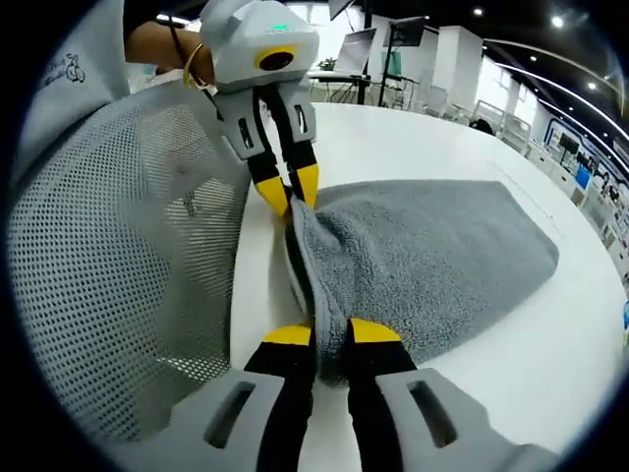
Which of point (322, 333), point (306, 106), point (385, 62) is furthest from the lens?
point (385, 62)

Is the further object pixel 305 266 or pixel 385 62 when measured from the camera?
pixel 385 62

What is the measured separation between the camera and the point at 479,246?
0.172m

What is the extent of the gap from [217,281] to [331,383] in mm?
109

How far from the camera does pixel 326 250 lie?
15.3 cm

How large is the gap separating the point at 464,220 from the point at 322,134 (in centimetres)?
30.6

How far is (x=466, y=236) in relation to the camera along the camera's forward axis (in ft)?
0.590

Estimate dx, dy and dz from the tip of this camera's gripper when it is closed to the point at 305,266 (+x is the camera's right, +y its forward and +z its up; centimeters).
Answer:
(-2.6, 1.9, 2.9)

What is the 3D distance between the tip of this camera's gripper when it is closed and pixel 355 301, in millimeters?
12

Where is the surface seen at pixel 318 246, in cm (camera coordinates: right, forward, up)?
(-0.5, 15.4, -1.2)

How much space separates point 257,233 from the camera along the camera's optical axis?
0.182 m

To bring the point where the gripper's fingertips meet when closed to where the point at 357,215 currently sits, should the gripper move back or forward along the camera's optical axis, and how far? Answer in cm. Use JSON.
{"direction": "forward", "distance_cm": 5.2}

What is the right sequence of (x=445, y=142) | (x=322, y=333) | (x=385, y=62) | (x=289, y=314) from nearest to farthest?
(x=322, y=333)
(x=289, y=314)
(x=445, y=142)
(x=385, y=62)

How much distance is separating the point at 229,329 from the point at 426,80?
5.546m

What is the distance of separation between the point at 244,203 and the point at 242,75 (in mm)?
138

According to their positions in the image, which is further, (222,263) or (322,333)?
(222,263)

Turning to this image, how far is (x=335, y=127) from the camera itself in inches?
16.85

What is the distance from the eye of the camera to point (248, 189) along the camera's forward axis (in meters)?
0.232

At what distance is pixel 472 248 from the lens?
0.170 meters

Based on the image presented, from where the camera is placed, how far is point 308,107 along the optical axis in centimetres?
15.6

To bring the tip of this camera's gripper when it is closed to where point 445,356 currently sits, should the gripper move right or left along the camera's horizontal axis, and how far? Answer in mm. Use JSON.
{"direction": "right", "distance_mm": 70}

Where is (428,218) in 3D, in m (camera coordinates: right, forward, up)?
(0.103, 0.190, 0.012)

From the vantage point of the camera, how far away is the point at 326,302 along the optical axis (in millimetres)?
118

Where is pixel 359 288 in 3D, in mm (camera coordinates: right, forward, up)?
(22, 135, -39)

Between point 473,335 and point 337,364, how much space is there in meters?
0.105

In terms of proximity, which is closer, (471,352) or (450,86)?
(471,352)

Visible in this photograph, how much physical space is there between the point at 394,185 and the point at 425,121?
0.611 m
